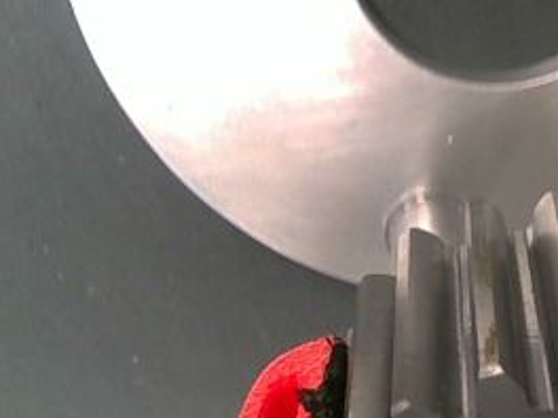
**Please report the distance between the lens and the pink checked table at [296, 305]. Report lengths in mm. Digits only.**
Not in frame.

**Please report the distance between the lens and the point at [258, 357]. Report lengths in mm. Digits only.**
172

